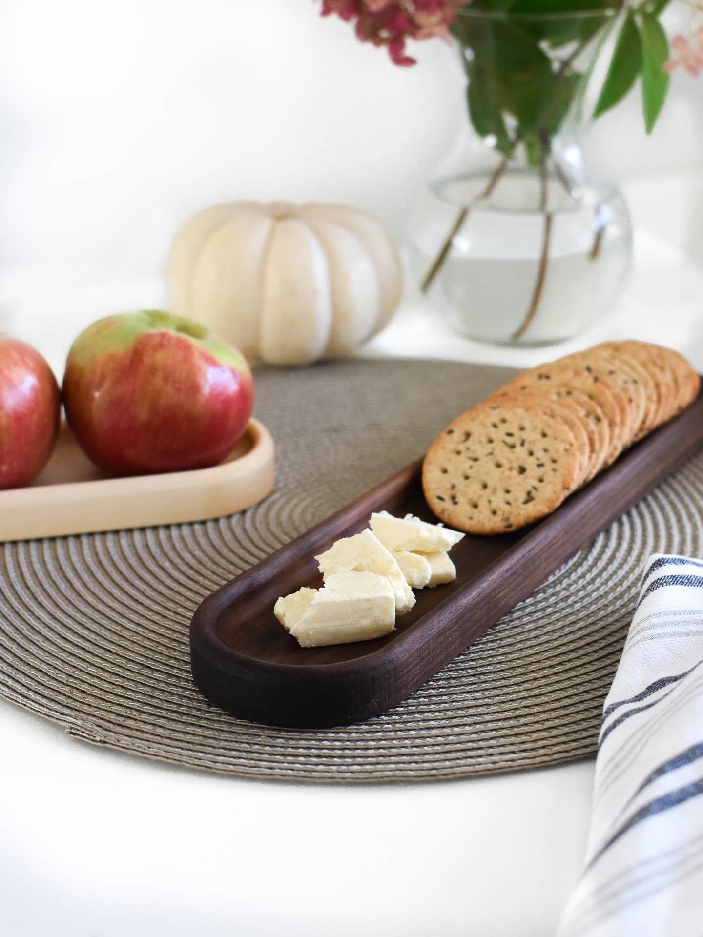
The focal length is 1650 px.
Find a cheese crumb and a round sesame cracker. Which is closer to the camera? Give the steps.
Cheese crumb: at (343, 610), depth ≈ 56.9 cm
Round sesame cracker: at (500, 468), depth ≈ 66.6 cm
Comparison: 56.9 < 66.6
Closer: cheese crumb
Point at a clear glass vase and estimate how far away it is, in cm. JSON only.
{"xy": [522, 188], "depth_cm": 84.3}
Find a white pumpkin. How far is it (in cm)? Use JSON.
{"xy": [286, 278], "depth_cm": 83.0}
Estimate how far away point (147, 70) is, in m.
1.046
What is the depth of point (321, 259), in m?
0.840
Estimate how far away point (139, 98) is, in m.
1.053
